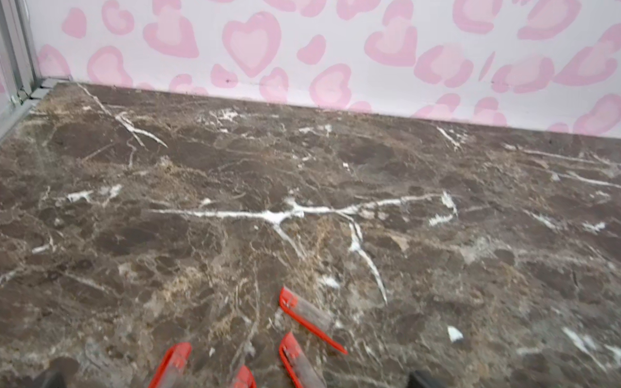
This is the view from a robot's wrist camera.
(1) What's the camera's distance to the spot at (x=478, y=181)? Measure in inches. Digits only.
Solution: 16.2
(2) So how far is the spot at (x=289, y=301) from the spot at (x=439, y=247)? Measure in inches. Digits only.
Solution: 5.7
(3) What's the length of the vector from the spot at (x=102, y=78) to the spot at (x=342, y=153)? Measure in inches. Digits only.
Solution: 12.9
(4) Where along the depth axis is the spot at (x=289, y=301), counting from the camera? Measure in inches. Digits only.
Solution: 9.2
(5) Guess how far the spot at (x=102, y=78) is from the lens. Measure in inches. Digits only.
Solution: 16.8
(6) Where along the depth axis is the spot at (x=482, y=244), counting from the camera? Measure in inches. Digits only.
Solution: 13.2
(7) How far off is the spot at (x=26, y=82) from the spot at (x=478, y=181)? Measure in inches. Digits only.
Solution: 21.3
